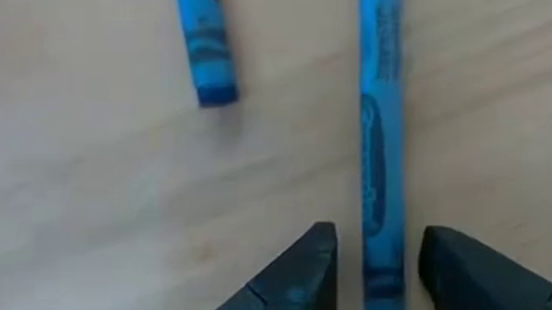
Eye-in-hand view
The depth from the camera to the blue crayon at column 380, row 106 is 100 mm.
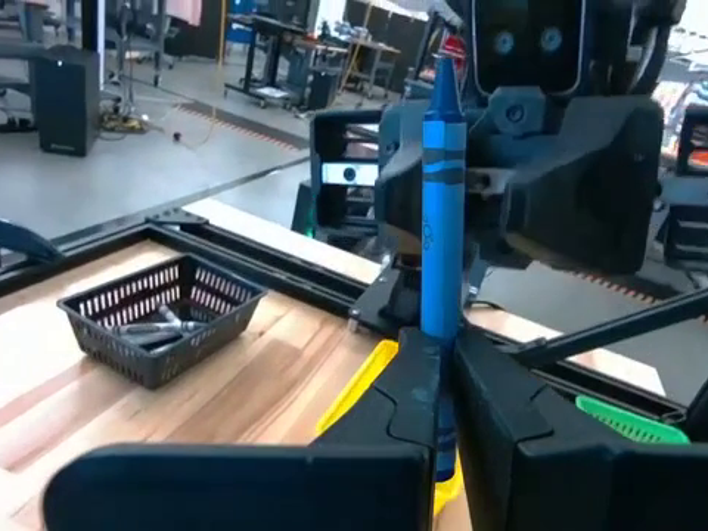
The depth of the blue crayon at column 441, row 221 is 94 mm.
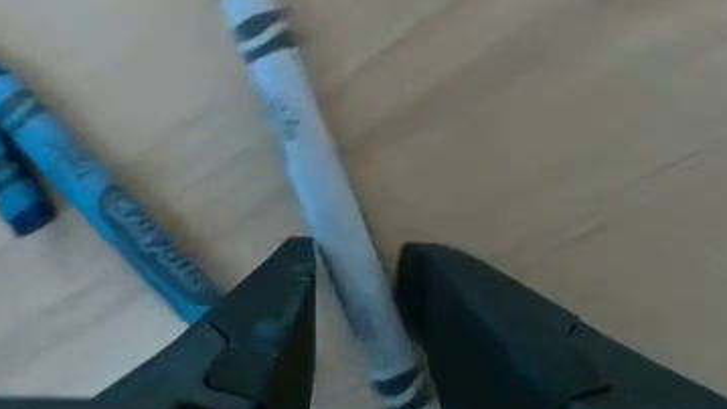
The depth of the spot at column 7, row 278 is 130 mm.
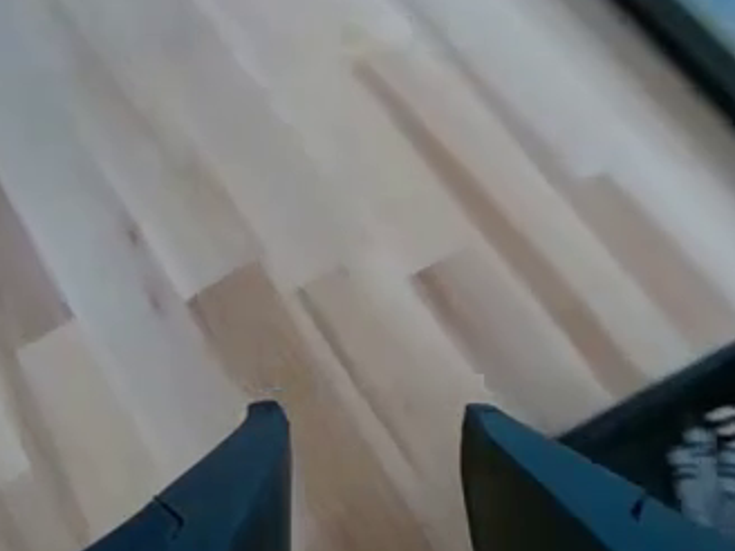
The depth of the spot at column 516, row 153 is 363 mm.
